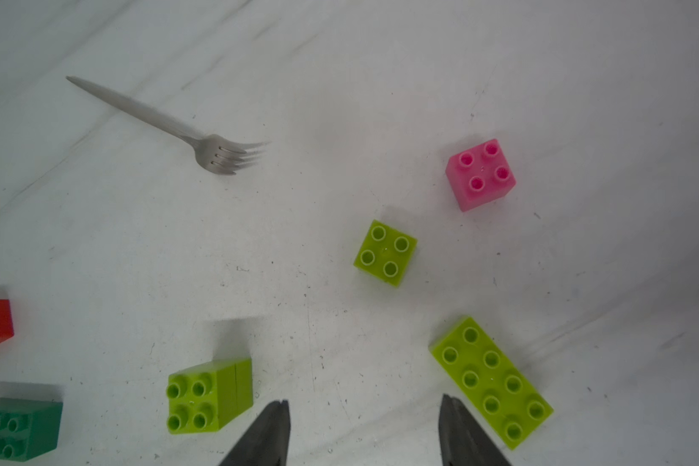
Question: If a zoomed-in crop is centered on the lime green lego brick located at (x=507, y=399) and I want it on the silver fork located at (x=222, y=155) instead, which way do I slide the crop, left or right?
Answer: Left

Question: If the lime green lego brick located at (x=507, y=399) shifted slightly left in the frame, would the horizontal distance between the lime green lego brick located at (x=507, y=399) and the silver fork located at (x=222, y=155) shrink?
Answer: Yes

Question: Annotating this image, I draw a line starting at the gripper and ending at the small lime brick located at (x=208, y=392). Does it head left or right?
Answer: Left

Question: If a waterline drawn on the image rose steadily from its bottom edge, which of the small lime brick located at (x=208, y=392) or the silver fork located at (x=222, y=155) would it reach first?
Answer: The small lime brick

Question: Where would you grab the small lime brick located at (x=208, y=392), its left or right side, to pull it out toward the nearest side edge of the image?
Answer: Left

